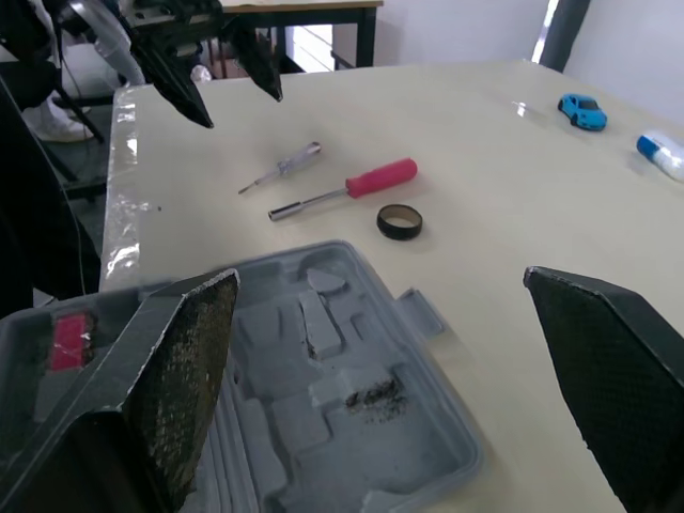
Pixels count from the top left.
Is the tape roll more than 2cm wide from edge to edge? yes
What vertical direction in the picture is the tape roll from the case at (321,395), up or down? up
Is the tape roll farther from the camera than the case at (321,395)? Answer farther if so, closer if not. farther
